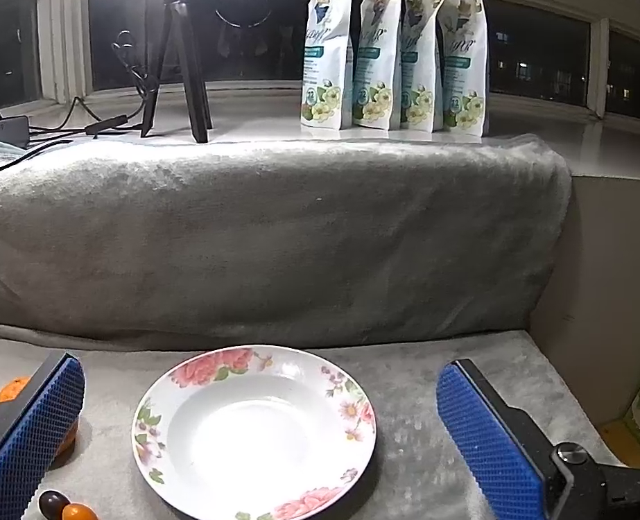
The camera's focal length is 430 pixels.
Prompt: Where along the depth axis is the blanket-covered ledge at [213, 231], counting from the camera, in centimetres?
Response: Depth: 35.1 cm.

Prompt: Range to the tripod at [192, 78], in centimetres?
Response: Around 40.3 cm.

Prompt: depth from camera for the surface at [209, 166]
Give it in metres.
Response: It's about 0.339 m away.

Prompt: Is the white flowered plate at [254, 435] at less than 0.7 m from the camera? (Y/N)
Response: Y.

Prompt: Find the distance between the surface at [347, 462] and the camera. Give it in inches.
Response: Depth: 10.8 in.

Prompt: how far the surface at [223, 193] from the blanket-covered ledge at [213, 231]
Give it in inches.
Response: It's about 1.3 in.

